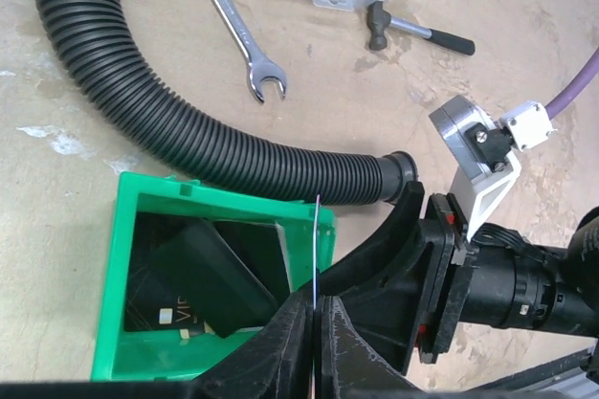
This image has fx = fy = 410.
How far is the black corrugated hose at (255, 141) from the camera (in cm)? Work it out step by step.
Physical span ≈ 25.6 cm
Edge pixels: (46, 30), (369, 202)
Span in the image = √((369 − 46)² + (202 − 30)²) = 366 px
Distance = focal length × physical span / span in the image = 410 × 25.6 / 366 = 28.7 cm
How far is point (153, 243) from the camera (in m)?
0.297
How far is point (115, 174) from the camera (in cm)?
28.6
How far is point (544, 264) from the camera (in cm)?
24.8
